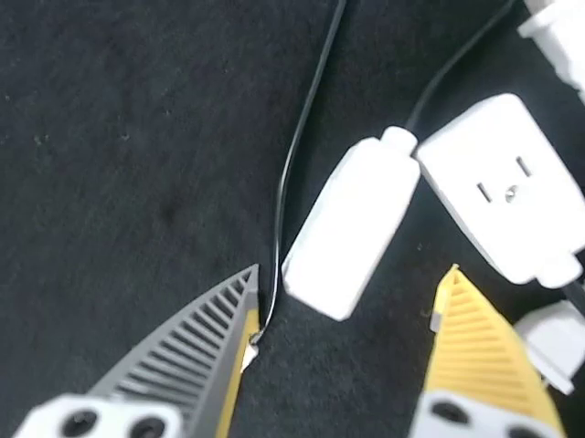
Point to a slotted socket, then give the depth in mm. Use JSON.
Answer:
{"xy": [503, 192], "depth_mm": 116}

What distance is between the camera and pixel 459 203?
0.119 meters

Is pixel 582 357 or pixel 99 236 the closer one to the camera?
pixel 582 357

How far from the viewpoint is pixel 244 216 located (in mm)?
146

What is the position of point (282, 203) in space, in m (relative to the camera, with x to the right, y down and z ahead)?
(0.000, -0.004, 0.143)

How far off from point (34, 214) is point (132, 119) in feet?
0.176

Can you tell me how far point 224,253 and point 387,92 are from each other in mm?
77

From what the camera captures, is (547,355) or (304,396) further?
(304,396)

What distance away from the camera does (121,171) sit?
5.85 inches

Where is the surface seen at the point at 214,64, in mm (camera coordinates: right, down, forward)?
(-23, -50, 138)

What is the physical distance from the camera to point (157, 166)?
146 mm

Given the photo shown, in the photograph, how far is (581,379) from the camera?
0.140 m

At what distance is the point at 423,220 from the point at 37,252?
14.2 cm

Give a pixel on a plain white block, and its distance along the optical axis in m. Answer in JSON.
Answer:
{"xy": [352, 229], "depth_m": 0.114}

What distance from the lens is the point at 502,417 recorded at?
66 millimetres

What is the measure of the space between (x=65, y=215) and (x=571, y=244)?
165 mm

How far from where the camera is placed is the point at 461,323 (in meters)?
0.096

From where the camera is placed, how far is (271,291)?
0.488 ft
